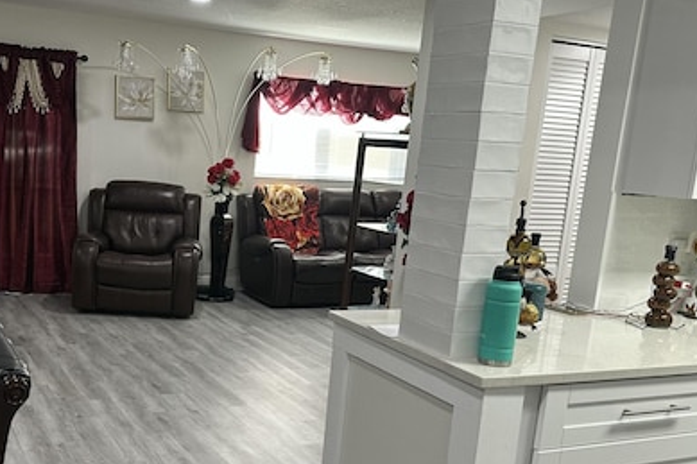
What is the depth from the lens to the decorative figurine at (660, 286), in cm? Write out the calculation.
Opposite edges: (669, 244), (657, 328)
Actual size across the view ≈ 28.6 cm
Apparent size = sqrt((669 - 657)^2 + (328 - 244)^2) = 85 px
Focal length ≈ 800 px
Distance = focal length * actual size / apparent size = 800 * 28.6 / 85 = 269.2 cm
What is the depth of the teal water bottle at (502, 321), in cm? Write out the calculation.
Opposite edges: (507, 264), (495, 366)
Actual size across the view ≈ 26.6 cm
Apparent size = sqrt((507 - 495)^2 + (366 - 264)^2) = 103 px
Distance = focal length * actual size / apparent size = 800 * 26.6 / 103 = 206.6 cm
